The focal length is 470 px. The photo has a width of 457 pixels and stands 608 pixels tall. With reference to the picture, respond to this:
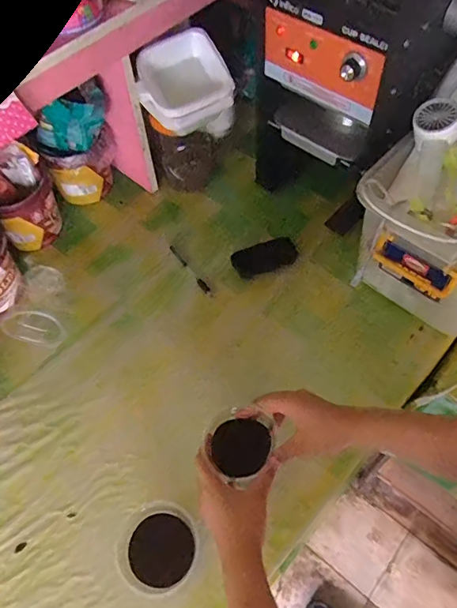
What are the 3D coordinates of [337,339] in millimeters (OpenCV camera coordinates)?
(172, 57, 740)

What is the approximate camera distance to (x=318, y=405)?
0.53 m

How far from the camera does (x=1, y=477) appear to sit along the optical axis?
651 mm

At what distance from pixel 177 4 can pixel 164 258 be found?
389 mm

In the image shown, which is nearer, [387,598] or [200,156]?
[200,156]

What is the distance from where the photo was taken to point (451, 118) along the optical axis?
60.2 cm

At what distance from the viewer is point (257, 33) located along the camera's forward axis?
683 millimetres

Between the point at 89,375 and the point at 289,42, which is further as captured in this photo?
the point at 89,375

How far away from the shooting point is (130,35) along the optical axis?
2.315 ft

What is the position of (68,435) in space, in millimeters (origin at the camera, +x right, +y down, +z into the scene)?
(-233, 192, 682)

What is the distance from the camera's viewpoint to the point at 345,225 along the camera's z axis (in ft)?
2.64

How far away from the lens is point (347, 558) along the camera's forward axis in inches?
48.71

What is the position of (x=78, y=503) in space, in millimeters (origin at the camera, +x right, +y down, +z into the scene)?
(-202, 269, 631)

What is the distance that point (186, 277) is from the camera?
0.81 meters

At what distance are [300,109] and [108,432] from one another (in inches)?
23.25

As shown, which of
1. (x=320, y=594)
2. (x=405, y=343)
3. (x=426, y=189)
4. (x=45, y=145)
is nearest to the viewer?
(x=426, y=189)

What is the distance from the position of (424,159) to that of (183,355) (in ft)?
1.48

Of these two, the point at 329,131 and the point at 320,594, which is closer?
the point at 329,131

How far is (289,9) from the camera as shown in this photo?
62.0cm

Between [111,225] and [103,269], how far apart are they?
0.10 metres

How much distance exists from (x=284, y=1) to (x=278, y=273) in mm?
394

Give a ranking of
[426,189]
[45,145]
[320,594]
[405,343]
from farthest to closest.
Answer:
[320,594]
[45,145]
[405,343]
[426,189]

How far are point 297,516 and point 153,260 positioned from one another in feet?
1.57
